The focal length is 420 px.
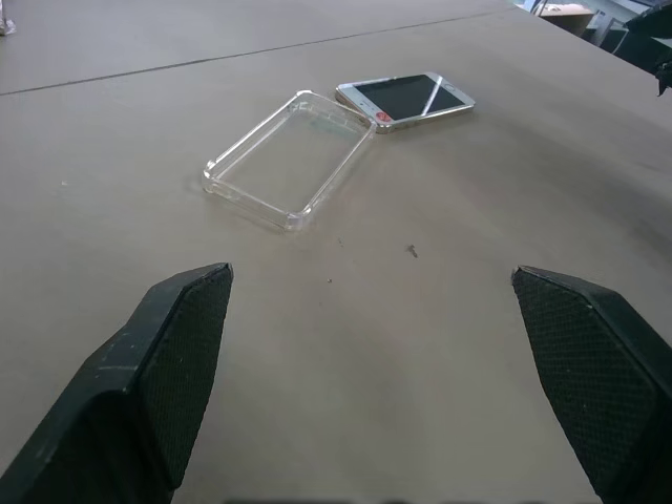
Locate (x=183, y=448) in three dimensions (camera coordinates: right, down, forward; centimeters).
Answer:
(-2.6, 3.3, 7.0)

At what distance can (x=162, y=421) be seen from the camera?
0.204 feet

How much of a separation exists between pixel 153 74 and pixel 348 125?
12.4 centimetres

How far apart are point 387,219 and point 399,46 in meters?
0.232

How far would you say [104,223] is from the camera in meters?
0.170

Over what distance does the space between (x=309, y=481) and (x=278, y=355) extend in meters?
0.045

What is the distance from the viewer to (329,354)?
0.525 feet

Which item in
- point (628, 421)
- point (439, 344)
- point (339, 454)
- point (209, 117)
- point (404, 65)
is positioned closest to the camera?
point (628, 421)

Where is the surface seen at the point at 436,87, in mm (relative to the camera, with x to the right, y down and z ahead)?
(81, -134, 333)

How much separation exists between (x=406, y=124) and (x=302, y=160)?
0.311 ft

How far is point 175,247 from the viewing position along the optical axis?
174mm

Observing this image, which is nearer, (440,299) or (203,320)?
(203,320)

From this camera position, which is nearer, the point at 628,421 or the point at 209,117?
the point at 628,421

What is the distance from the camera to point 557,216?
25.8cm

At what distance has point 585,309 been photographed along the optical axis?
0.238ft

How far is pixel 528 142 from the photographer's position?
314 mm

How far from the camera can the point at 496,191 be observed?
0.263 meters

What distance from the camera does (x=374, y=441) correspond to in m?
0.141

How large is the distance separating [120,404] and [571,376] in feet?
0.248

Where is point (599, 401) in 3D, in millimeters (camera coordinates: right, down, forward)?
(44, 25, 68)

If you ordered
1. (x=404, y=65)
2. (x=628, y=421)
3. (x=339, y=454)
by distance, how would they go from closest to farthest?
1. (x=628, y=421)
2. (x=339, y=454)
3. (x=404, y=65)

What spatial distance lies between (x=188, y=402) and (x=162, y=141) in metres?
0.174

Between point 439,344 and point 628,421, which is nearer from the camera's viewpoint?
point 628,421
